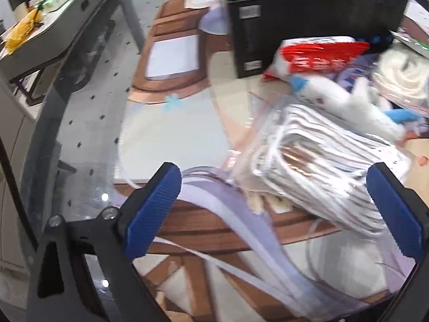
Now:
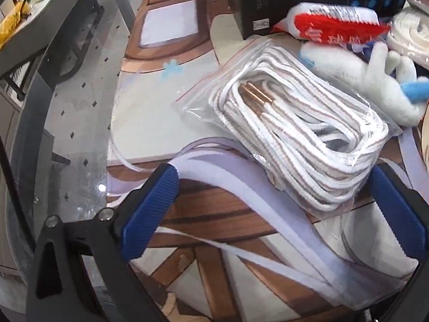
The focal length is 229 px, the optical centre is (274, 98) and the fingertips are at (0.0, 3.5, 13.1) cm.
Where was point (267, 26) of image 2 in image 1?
[259, 67]
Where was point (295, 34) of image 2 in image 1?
[284, 74]
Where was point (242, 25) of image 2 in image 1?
[236, 65]
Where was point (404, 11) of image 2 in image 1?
[392, 48]
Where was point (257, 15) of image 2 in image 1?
[248, 57]
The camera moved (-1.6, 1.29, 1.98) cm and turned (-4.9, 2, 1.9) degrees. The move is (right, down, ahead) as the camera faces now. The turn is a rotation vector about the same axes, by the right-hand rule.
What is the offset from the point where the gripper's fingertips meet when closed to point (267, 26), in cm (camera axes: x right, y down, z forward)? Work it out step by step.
Same point in image 1: (259, 67)
Lens distortion: too large to triangulate
Depth ≈ 17.4 cm
Right of the camera = (x - centre x) × depth / focal length = (267 - 274) × 17.4 / 229 = -0.5 cm
Down from the camera = (y - centre y) × depth / focal length = (26 - 98) × 17.4 / 229 = -5.5 cm
From the fingertips = (right, down, depth) - fingertips = (-0.5, -5.5, 17.4) - (0.0, 3.5, 13.1) = (-0.5, -9.0, 4.3) cm
Between the fingers? no
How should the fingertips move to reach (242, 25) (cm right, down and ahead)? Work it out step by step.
Same point in image 1: (236, 65)
Lens distortion: too large to triangulate
Depth ≈ 16.6 cm
Right of the camera ≈ -2.4 cm
Down from the camera ≈ -5.5 cm
From the fingertips = (right, down, depth) - fingertips = (-2.4, -5.5, 16.6) - (0.0, 3.5, 13.1) = (-2.4, -9.0, 3.5) cm
Between the fingers? no
